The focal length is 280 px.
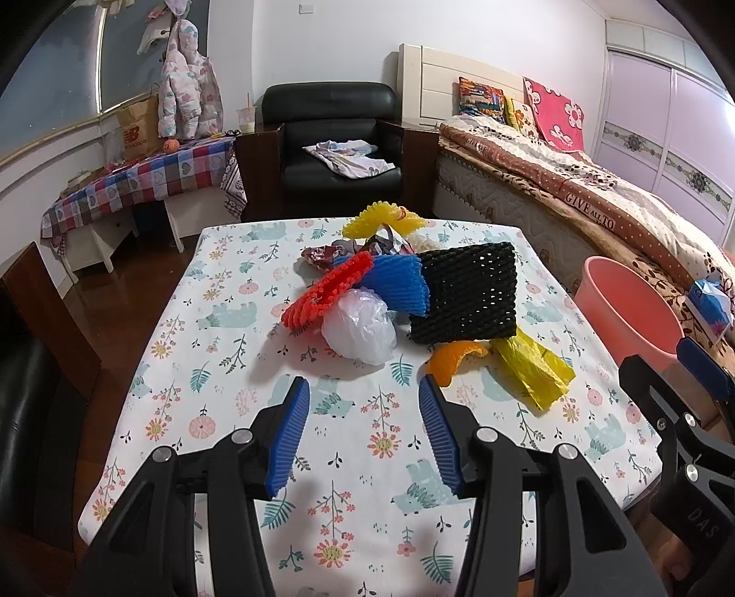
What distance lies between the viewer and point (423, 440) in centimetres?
18.5

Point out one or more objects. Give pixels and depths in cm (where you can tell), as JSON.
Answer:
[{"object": "pink bin", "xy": [630, 312]}, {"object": "orange peel", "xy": [454, 357], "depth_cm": 21.2}, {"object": "black armchair", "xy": [340, 138]}, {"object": "crumpled white plastic bag", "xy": [358, 325], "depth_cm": 20.6}, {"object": "checked side table", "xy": [143, 179], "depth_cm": 88.4}, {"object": "yellow plastic bag", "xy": [535, 367], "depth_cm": 20.5}]

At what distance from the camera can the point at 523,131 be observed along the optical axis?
4.772 ft

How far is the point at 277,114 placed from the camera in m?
1.272

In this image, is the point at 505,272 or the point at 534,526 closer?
the point at 534,526

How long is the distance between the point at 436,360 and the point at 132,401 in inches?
10.41

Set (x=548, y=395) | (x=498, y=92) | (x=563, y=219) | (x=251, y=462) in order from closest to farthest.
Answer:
(x=251, y=462) → (x=548, y=395) → (x=563, y=219) → (x=498, y=92)

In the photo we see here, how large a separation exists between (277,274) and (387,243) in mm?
142

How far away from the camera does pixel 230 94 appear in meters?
1.139

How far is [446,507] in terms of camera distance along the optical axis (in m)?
0.146

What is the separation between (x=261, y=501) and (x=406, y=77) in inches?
78.26

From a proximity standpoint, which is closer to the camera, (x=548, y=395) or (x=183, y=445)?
(x=183, y=445)

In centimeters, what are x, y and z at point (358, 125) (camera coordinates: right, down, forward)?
(-4.4, -107.3, 137.6)

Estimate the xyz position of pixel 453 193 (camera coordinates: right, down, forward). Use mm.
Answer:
(397, -538, 1164)

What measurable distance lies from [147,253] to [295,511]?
1728 millimetres

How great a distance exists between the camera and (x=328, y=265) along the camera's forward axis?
30.8 cm

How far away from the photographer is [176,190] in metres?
0.990

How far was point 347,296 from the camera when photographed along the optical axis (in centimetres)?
21.4
